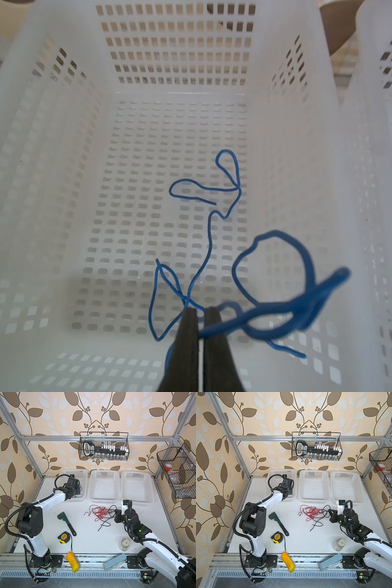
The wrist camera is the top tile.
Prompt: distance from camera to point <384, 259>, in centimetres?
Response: Point <384, 259> sits 12.2 centimetres from the camera.

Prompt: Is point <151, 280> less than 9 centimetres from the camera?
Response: no

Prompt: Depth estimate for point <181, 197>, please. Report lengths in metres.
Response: The distance from the camera to point <181, 197> is 0.246 metres.

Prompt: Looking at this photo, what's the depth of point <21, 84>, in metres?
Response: The camera sees point <21, 84> at a depth of 0.188 metres.

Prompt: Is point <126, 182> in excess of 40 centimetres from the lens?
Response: no

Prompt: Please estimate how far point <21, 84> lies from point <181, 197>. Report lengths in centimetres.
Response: Straight-line distance, point <21, 84> to point <181, 197>: 16.9 centimetres.

